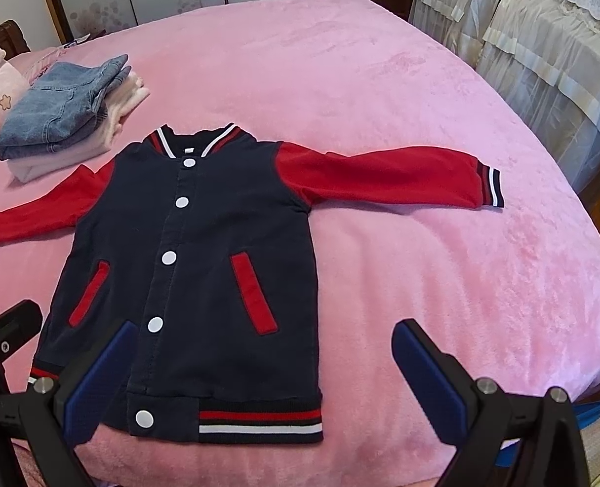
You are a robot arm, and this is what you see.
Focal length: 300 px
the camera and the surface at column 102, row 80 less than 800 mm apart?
Yes
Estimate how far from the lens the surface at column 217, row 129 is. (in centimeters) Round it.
43 cm
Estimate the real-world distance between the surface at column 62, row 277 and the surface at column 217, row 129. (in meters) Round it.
0.31 m
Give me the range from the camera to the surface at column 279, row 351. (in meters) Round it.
0.24 m
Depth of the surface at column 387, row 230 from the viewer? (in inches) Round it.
13 in
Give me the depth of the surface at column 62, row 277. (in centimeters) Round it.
28 cm
